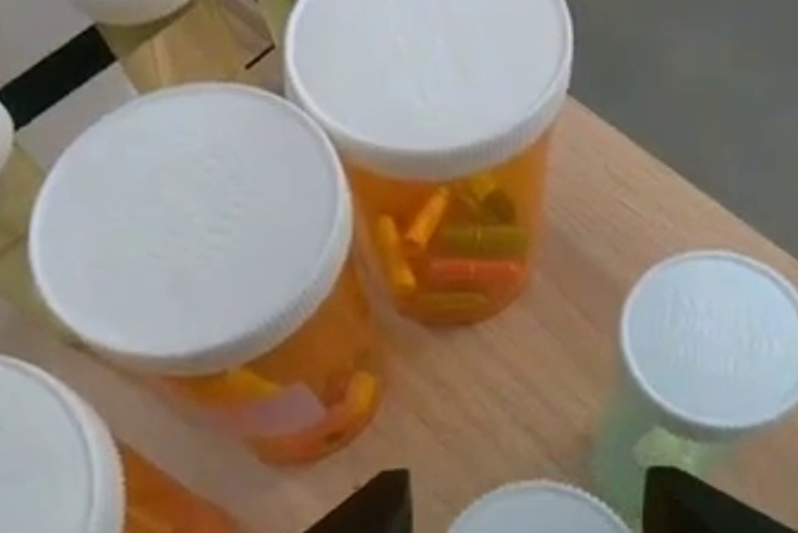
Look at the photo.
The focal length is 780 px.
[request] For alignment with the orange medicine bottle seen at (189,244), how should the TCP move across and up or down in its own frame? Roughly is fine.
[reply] Left 5 centimeters, up 3 centimeters
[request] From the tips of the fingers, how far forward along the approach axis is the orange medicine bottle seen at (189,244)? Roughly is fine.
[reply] 1 centimeter
